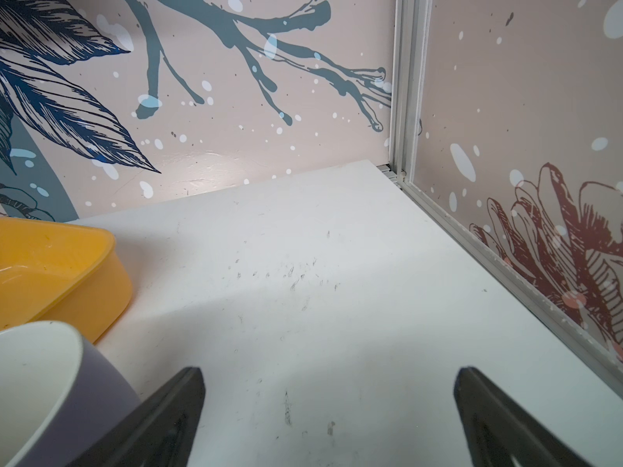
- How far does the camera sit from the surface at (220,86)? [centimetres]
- Depth: 43.0 cm.
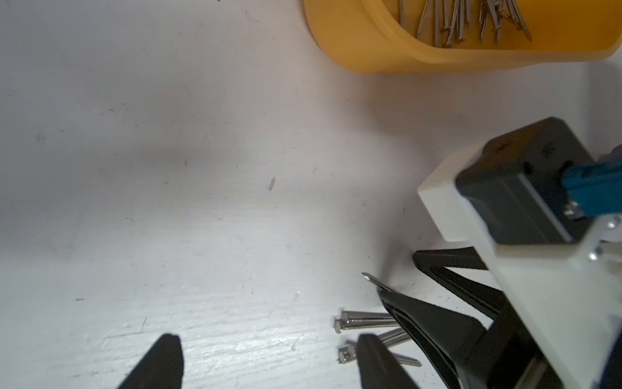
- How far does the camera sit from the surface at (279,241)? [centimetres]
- Depth: 18.6 cm.
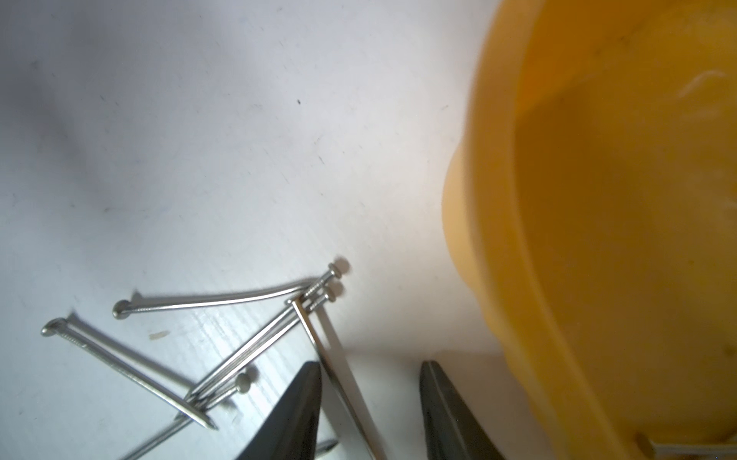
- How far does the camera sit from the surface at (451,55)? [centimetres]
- Depth: 10.0 cm.
